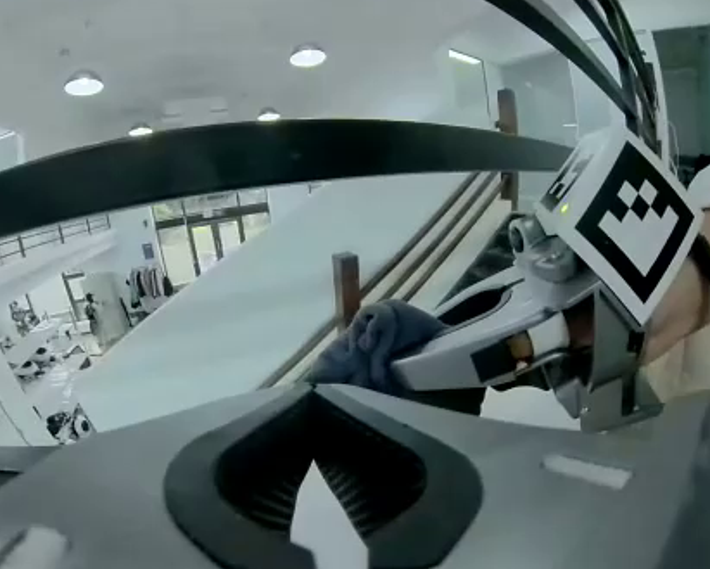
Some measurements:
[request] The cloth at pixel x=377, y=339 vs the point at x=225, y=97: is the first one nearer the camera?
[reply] yes
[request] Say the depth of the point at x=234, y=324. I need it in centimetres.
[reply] 157.0
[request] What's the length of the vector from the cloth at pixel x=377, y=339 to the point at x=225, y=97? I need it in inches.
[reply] 253.3
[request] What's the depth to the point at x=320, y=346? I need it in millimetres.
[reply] 1877
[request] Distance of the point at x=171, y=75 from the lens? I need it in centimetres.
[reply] 326.4
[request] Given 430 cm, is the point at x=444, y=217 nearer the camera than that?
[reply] yes
